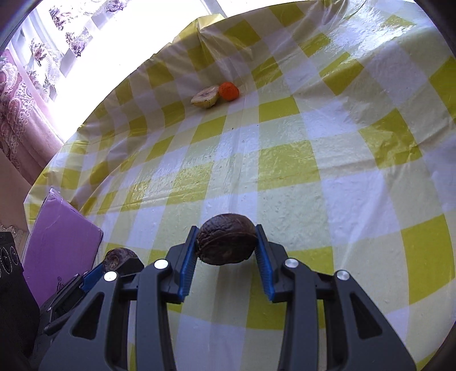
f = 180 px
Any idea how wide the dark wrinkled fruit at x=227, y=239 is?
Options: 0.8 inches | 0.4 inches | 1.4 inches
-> 1.4 inches
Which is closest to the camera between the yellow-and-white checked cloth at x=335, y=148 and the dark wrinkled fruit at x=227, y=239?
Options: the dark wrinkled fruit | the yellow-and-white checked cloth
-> the dark wrinkled fruit
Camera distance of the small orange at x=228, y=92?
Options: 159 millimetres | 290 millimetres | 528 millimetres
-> 290 millimetres
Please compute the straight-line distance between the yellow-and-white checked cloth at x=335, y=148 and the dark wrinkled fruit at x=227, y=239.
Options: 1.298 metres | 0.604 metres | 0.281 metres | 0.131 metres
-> 0.131 metres
